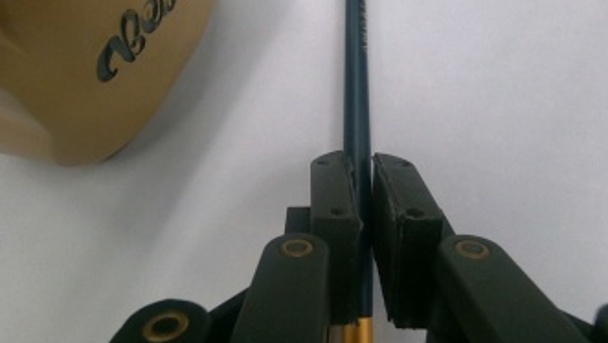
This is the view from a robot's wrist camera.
Give me the depth of the dark pencil near <355, 74>.
Its depth is about 11.4 centimetres.
Assess if the spot at pixel <353, 290> is at a larger distance from the camera than the spot at pixel <140, 226>. True or false?
False.
From the camera's point of view, is the spot at pixel <482, 294> more than 8 centimetres away? True or false?
False.
How much distance separates the camera from the spot at pixel <100, 173>?
11.3 centimetres.
When you look at this photo, can you tell me which of the two, the spot at pixel <57, 125> or the spot at pixel <329, 72>, is positioned farther away from the camera that took it?
The spot at pixel <329, 72>.
How far away does the spot at pixel <46, 125> sit from the point where this was shot?
I'd say 8.6 centimetres.
